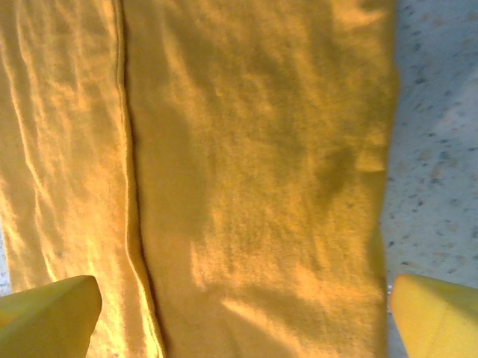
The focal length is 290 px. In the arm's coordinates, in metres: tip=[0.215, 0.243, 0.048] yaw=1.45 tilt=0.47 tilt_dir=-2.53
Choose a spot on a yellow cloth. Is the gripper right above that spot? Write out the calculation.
Yellow cloth: pixel (259, 102)
Going straight down, the gripper lands at: (270, 251)
Error right in the picture ≈ -0.004 m
Error up in the picture ≈ 0.063 m
Picture right, in the arm's axes = (cos(yaw), sin(yaw)) = (cos(1.45), sin(1.45)) = (0.121, 0.993)
Picture up, in the arm's axes = (-sin(yaw), cos(yaw)) = (-0.993, 0.121)
Move = error right × picture right + error up × picture up = -0.004 × (0.121, 0.993) + 0.063 × (-0.993, 0.121) = (-0.063, 0.004) m
New position = tip + move = (0.215, 0.243) + (-0.063, 0.004) = (0.152, 0.247) m
Length of the move = √((-0.063)² + 0.004²) = 0.063 m
Lined up (within 0.02 m)? 0.063 ≥ 0.02, so no
